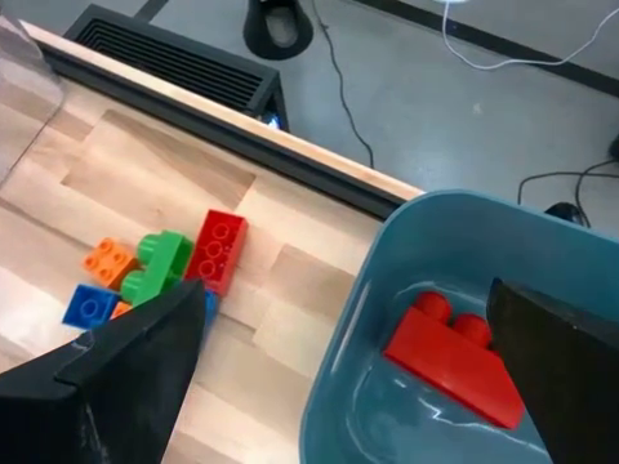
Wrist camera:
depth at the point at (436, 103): 1.38 m.
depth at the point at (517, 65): 1.41 m.
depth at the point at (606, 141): 1.29 m.
